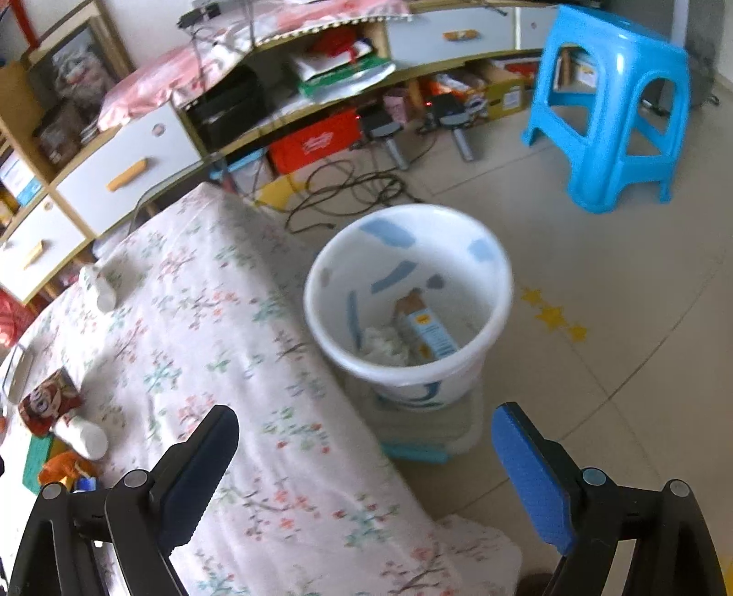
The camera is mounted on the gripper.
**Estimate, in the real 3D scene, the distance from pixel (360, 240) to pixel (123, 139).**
67.8 cm

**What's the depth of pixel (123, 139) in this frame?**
53.0 cm

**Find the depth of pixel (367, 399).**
40.2 cm

